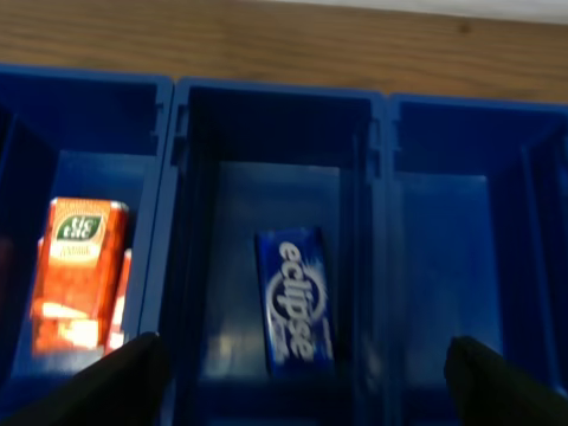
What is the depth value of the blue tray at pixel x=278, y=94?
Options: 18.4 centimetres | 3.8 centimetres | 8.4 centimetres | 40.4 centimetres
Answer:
18.4 centimetres
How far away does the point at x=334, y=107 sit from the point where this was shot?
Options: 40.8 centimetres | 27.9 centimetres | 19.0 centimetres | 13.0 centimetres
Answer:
19.0 centimetres
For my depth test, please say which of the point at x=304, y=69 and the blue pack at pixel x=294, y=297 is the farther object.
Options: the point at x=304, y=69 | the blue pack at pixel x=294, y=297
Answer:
the point at x=304, y=69
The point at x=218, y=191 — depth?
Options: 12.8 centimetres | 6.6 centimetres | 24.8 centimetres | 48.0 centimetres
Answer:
24.8 centimetres
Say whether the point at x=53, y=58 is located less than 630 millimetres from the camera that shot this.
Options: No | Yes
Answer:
Yes
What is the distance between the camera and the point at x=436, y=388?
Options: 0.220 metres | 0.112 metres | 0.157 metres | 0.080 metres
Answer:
0.220 metres
